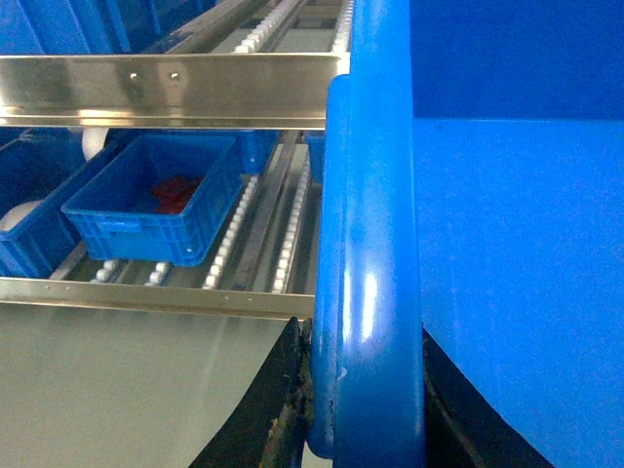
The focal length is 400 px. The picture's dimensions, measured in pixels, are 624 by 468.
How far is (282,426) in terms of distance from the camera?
7.4 centimetres

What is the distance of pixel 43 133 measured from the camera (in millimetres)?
1185

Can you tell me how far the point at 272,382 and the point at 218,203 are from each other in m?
1.032

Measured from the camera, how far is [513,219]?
25.8 cm

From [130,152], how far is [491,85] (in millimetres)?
1083

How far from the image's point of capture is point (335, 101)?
9.4 cm

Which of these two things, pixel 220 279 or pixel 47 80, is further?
pixel 220 279

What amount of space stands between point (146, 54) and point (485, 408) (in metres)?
0.577

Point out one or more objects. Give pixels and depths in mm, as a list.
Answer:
- smaller blue box (157,200): 1152 mm

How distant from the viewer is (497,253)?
9.81 inches

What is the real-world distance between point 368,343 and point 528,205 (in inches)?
9.15

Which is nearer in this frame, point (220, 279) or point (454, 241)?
point (454, 241)

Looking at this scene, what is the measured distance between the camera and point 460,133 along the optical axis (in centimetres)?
28.6

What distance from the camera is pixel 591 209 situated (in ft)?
0.845

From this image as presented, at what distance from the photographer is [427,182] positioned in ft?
0.891

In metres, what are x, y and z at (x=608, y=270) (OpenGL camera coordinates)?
(0.177, -0.016, -0.242)

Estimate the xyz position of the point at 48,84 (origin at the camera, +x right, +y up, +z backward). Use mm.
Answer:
(-355, 208, -507)

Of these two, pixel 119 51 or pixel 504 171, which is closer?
pixel 504 171
